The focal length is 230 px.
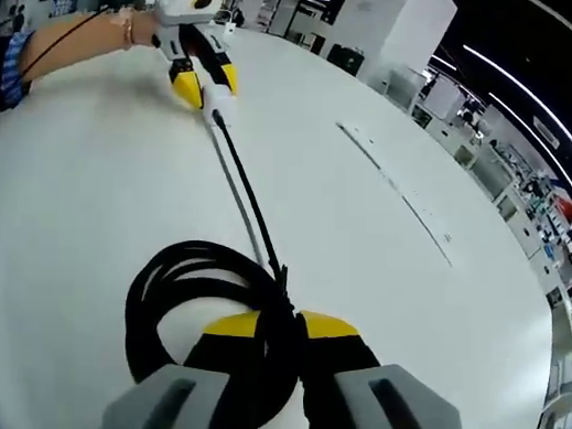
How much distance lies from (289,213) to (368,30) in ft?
10.61

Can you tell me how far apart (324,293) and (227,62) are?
0.29 meters

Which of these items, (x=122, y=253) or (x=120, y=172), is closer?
(x=122, y=253)

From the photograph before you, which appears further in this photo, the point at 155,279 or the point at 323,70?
the point at 323,70

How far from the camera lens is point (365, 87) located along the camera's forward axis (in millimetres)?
921

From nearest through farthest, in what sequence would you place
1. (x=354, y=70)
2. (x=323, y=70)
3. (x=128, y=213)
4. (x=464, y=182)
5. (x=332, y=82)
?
(x=128, y=213)
(x=464, y=182)
(x=332, y=82)
(x=323, y=70)
(x=354, y=70)

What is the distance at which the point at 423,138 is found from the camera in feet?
2.19

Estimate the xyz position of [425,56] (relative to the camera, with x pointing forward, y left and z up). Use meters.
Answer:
(2.330, -2.048, 2.275)

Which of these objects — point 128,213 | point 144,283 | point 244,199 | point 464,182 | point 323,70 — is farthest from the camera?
point 323,70

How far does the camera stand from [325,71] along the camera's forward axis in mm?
834

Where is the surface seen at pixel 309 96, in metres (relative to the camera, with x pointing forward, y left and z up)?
(0.455, -0.051, 0.254)

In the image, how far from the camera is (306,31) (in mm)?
4753

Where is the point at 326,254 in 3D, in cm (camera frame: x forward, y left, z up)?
(17.9, -3.2, -3.1)

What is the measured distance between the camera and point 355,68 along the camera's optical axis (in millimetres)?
2374

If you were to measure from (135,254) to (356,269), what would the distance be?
6.41 inches

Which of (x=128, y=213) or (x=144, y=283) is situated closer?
(x=144, y=283)

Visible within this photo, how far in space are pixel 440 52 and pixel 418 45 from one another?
2693 millimetres

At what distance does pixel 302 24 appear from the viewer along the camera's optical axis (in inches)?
185.27

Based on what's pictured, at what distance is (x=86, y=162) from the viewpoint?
0.478 feet

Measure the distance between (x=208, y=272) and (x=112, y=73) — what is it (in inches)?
16.56

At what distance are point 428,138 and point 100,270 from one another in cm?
93.8

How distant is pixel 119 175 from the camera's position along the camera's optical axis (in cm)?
15.3

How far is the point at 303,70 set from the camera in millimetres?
669
